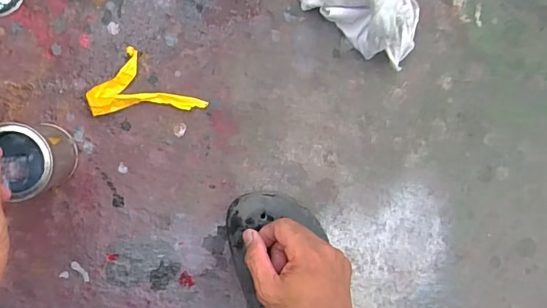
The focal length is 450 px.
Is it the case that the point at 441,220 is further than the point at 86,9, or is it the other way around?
the point at 441,220

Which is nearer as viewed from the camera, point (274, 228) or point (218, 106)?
point (274, 228)

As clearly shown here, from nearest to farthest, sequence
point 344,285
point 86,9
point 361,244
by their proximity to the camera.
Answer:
point 344,285 < point 86,9 < point 361,244

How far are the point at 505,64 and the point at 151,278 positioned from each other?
1.701 ft

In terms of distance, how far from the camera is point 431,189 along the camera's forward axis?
0.585 m

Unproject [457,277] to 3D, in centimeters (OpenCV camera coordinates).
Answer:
(22.7, 15.4, 59.2)

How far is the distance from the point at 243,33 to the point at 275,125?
4.61 inches

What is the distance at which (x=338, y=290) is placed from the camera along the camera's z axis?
1.459 ft

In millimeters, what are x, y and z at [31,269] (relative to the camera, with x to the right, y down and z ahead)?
(-285, 136, 504)

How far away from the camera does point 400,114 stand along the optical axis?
57.5 centimetres

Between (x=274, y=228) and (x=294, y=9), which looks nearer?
(x=274, y=228)

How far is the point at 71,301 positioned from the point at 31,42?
1.002 ft

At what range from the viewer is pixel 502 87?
0.609 meters

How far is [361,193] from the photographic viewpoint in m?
0.570

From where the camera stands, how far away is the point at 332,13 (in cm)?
52.8

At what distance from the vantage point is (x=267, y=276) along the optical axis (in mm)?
446

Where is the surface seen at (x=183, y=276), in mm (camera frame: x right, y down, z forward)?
(-109, 146, 533)

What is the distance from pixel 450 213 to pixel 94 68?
1.544 feet

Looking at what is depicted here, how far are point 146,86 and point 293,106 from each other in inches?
7.02

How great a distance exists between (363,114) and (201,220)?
238 mm

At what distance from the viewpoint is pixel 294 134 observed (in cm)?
55.3

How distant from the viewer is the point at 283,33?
0.550 meters

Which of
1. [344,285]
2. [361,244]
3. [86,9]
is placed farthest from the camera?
[361,244]
